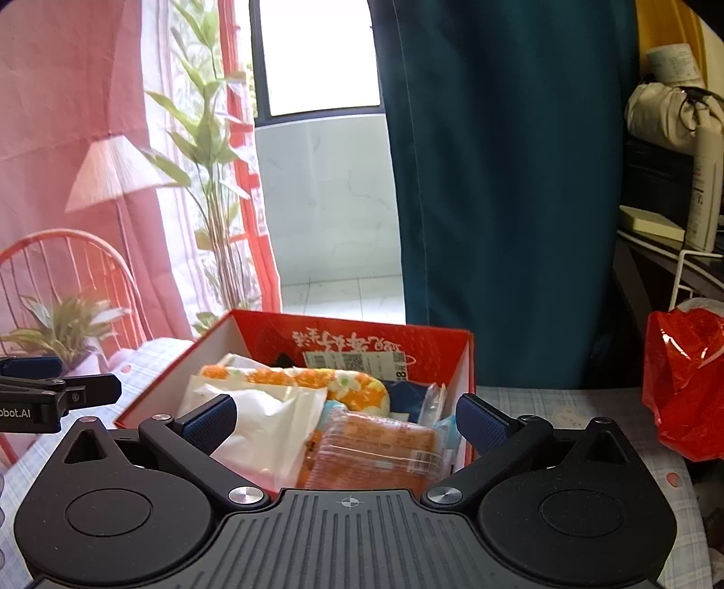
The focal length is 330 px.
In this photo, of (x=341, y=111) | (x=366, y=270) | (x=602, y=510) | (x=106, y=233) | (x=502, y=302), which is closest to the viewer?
(x=602, y=510)

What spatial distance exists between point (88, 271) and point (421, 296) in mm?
575

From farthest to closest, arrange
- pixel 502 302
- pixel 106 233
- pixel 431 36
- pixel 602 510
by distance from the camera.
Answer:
pixel 106 233 > pixel 502 302 > pixel 431 36 > pixel 602 510

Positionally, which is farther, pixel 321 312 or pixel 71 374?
pixel 321 312

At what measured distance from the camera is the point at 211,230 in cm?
78.9

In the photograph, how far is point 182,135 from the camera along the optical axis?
2.069 feet

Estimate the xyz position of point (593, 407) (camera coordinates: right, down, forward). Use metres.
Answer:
(0.352, 0.127, 0.372)

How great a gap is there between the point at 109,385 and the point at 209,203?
0.707 meters

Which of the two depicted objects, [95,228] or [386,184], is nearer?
[95,228]

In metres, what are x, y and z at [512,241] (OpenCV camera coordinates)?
(0.196, -0.089, 0.357)

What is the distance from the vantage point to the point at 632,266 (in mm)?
354

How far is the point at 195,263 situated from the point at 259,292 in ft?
0.894

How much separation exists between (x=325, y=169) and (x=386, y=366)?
66.73 inches

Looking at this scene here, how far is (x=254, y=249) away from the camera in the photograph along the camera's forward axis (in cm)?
96.3

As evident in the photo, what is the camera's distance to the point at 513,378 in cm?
44.5

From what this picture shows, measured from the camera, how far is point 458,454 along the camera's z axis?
0.229 meters

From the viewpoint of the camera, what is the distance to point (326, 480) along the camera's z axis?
0.232 m

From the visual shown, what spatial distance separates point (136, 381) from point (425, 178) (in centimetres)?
55.6

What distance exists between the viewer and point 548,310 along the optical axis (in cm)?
37.4

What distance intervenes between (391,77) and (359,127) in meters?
1.598

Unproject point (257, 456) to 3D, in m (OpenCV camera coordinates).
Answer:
(-0.076, 0.118, 0.265)

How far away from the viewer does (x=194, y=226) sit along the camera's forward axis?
73.3 cm
